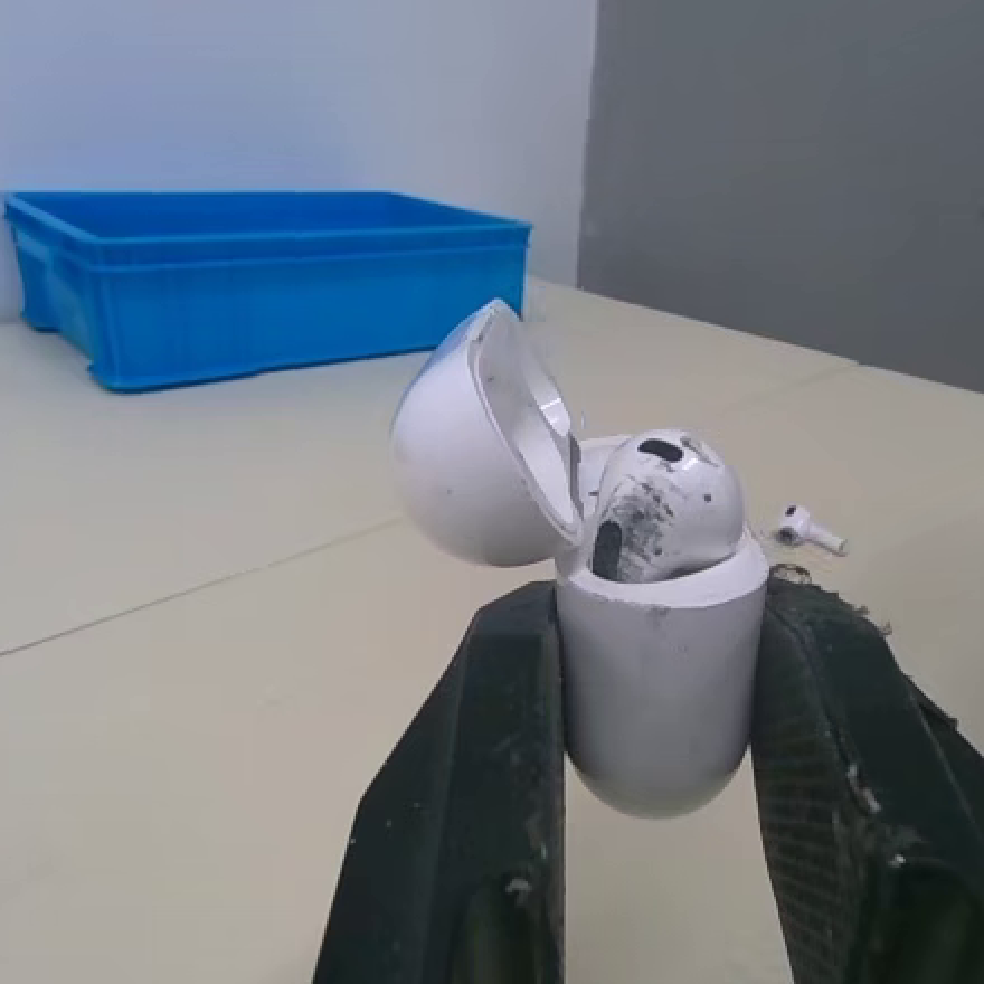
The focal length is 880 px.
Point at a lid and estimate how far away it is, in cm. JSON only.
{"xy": [484, 446], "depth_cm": 7.5}
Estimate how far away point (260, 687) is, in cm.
26.1
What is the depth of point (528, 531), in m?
0.078
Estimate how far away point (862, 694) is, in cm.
7.0
